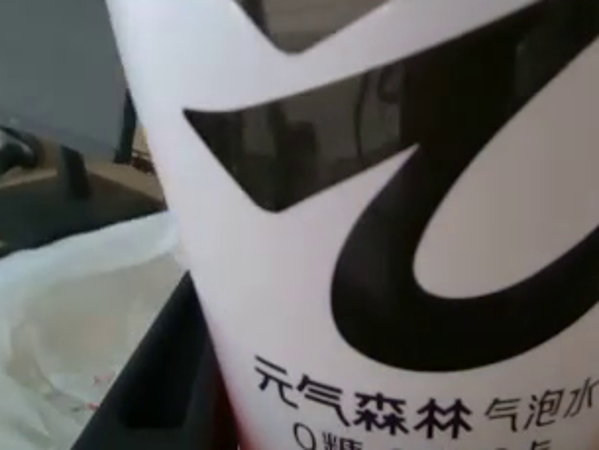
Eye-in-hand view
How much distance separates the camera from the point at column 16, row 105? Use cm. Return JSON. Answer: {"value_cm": 84.8}
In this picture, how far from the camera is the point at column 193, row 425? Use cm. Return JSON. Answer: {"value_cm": 8.1}
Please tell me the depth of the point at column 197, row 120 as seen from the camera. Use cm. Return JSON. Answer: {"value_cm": 5.9}
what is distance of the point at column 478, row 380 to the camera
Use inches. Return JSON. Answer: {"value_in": 2.5}
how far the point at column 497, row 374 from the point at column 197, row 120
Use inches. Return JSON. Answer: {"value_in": 1.5}
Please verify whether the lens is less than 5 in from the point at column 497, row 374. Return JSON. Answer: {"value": true}
